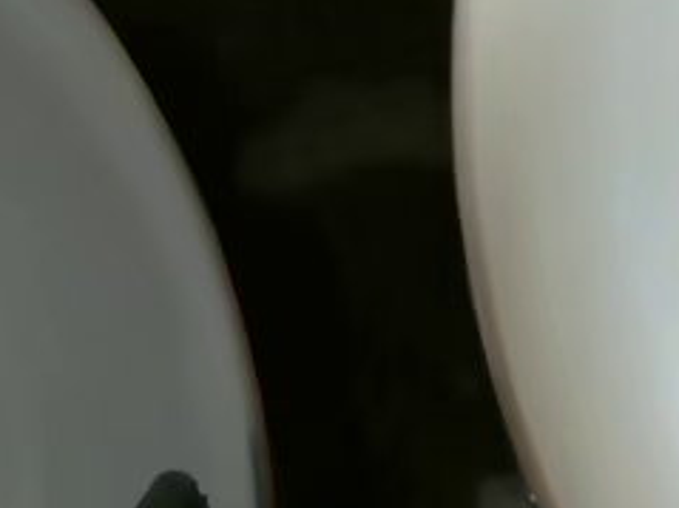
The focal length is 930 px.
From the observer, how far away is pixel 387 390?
0.111 metres

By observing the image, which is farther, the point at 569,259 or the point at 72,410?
the point at 72,410

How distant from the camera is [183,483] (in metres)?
0.090

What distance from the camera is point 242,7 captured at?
11.0cm

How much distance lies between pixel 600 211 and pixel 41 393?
7.4 centimetres

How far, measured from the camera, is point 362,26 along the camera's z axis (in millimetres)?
108

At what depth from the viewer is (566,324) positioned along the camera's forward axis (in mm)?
85

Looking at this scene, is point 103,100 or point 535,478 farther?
point 103,100

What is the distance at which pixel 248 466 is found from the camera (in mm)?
112

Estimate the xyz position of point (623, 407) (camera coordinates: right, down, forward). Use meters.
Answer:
(0.025, 0.014, 0.087)

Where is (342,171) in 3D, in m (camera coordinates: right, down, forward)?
(0.000, -0.010, 0.110)

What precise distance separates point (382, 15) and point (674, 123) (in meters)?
0.037

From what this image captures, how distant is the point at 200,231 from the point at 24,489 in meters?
0.043

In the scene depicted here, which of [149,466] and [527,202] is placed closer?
[527,202]

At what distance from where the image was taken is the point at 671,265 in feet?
0.289

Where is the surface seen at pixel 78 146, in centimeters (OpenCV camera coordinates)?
(-3.3, -1.4, 11.3)

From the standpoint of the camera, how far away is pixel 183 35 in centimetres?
11.2

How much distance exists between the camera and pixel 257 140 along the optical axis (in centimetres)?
11.2

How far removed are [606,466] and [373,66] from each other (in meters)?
0.050
